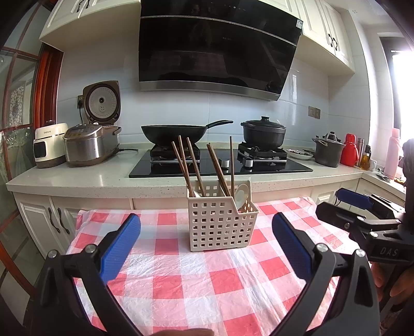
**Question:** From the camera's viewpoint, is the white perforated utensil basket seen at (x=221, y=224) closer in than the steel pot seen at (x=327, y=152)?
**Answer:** Yes

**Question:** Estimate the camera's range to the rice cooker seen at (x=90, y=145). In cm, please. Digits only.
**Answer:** 56.7

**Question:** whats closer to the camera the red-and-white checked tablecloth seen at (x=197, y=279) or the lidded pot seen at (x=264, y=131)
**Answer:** red-and-white checked tablecloth

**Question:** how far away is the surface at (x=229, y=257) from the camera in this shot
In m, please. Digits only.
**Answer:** 0.322

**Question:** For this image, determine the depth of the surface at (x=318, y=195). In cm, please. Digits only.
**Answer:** 65.9

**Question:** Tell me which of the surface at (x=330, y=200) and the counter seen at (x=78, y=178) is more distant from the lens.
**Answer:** surface at (x=330, y=200)

